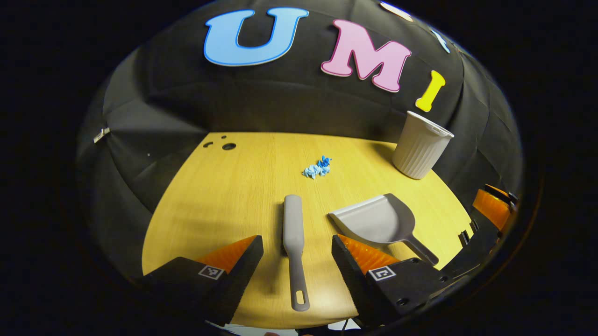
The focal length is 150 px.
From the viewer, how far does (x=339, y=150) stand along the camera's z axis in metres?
0.556

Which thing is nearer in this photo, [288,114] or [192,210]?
[192,210]

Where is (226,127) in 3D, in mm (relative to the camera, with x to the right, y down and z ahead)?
(-301, -207, 546)

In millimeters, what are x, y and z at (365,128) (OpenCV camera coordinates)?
(310, -224, 623)

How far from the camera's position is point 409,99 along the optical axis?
47.7 centimetres

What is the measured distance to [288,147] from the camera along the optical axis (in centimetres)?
53.2

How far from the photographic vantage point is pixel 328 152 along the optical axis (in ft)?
1.764

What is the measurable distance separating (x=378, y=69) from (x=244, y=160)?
0.622 meters

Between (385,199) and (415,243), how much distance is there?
0.191m

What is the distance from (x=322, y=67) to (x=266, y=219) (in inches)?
21.41

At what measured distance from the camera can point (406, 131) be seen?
429 millimetres

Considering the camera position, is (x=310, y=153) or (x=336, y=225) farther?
(x=310, y=153)

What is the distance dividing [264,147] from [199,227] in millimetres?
363

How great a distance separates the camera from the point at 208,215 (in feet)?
0.893

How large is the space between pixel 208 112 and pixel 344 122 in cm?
56.9

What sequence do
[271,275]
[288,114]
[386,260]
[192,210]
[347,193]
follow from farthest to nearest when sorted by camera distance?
1. [288,114]
2. [347,193]
3. [192,210]
4. [271,275]
5. [386,260]

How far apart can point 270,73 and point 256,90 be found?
0.084 meters

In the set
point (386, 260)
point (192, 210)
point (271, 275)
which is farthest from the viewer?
point (192, 210)

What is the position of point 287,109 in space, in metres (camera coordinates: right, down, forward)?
(-0.042, -0.267, 0.526)

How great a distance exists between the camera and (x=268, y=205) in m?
0.324

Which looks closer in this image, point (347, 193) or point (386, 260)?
point (386, 260)

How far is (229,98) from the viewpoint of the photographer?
1.452 ft

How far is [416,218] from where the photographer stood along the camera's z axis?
0.998 ft
